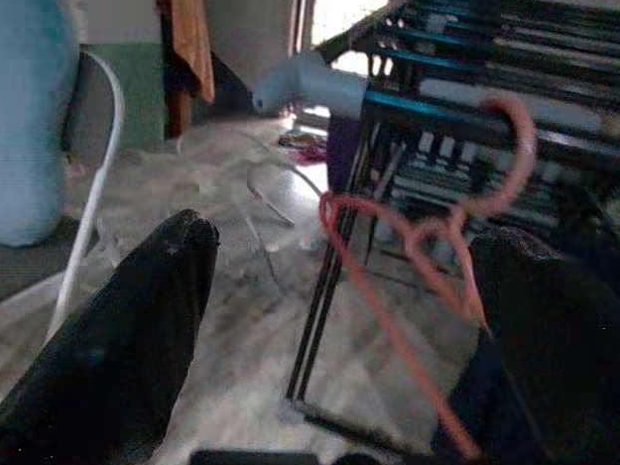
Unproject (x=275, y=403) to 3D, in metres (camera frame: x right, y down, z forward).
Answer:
(-0.081, 0.400, 0.941)

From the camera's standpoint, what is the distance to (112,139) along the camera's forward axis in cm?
67.7

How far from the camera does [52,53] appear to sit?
635 millimetres

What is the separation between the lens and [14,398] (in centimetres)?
6.3

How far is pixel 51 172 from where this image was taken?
0.695 m

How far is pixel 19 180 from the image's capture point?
672 mm

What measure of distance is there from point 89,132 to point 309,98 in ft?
1.987

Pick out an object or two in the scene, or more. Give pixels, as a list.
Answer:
- pink hanger (459, 235)

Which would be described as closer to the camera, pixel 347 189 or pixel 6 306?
pixel 6 306

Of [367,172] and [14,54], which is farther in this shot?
[367,172]

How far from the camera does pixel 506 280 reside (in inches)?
3.47

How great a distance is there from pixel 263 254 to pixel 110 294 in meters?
1.104

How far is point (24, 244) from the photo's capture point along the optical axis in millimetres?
720

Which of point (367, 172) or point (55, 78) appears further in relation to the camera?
point (367, 172)

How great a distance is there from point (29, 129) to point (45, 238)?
0.671 feet

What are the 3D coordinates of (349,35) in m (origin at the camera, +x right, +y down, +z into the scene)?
(0.030, -0.151, 0.305)

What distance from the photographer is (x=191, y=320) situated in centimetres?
8.4

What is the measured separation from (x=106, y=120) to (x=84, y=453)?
28.13 inches
